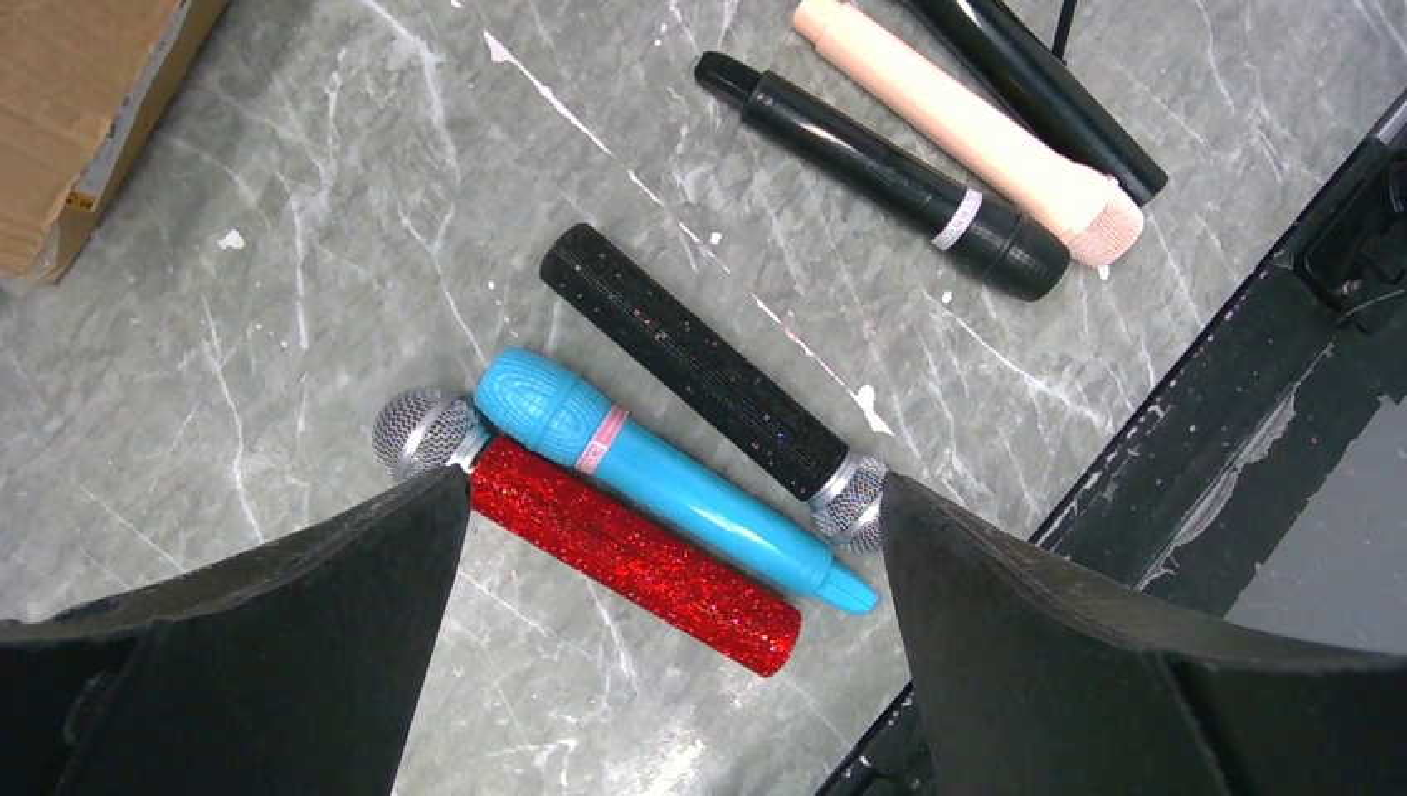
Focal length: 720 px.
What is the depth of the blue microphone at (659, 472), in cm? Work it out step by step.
True span ≈ 23.5 cm
Endpoints: (485, 373), (877, 597)
Apparent span = √((877 − 485)² + (597 − 373)²) = 451 px
Depth = focal length × true span ÷ apparent span = 720 × 23.5 ÷ 451 = 37.5 cm
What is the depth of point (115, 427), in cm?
36.1
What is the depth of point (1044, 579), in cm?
8.9
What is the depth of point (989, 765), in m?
0.093
